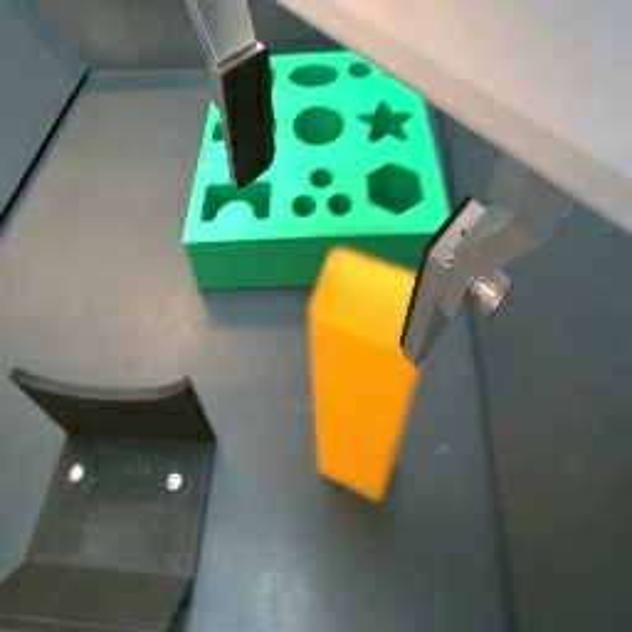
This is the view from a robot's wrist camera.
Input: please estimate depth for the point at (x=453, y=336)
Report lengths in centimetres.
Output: The camera is 33.3 centimetres from the point at (x=453, y=336).
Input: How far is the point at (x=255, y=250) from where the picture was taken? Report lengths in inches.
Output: Somewhere near 13.2 inches.
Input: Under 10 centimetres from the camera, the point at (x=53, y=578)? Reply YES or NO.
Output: NO
